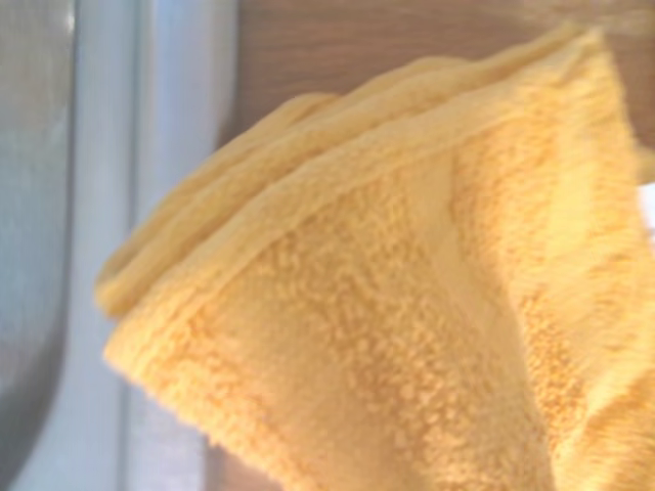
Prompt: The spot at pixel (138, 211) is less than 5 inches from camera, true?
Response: nope

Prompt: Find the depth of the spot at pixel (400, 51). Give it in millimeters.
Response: 193 millimeters

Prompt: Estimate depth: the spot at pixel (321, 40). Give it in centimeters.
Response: 18.8 centimeters

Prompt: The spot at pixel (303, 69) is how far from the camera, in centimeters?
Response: 18.7 centimeters

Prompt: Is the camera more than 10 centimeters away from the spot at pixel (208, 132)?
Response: yep

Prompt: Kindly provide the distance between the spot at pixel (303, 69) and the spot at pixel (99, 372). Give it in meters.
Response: 0.106 meters

